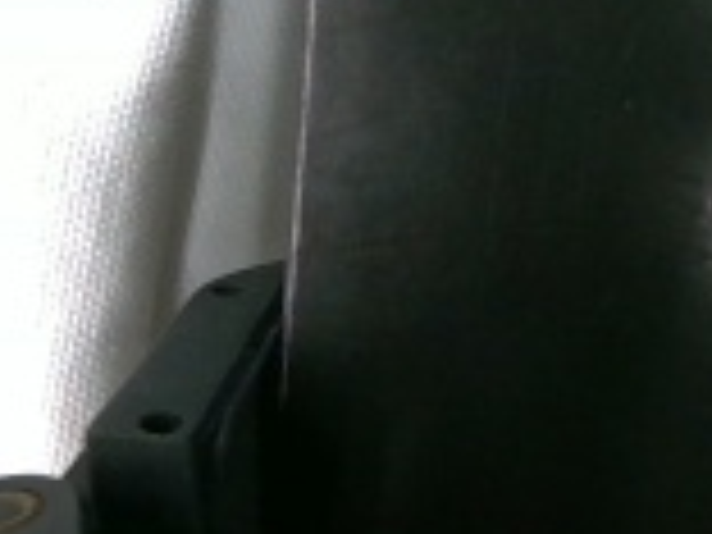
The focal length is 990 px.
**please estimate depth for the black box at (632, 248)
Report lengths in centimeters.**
It's roughly 7.0 cm from the lens.

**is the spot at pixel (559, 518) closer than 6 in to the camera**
Yes.

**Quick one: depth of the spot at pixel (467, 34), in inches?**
Close to 2.7 in.

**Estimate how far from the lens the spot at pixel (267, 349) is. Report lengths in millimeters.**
I'd estimate 86 mm.

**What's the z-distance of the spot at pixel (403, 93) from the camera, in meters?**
It's about 0.071 m away.

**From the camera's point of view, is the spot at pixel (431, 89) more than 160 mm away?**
No.

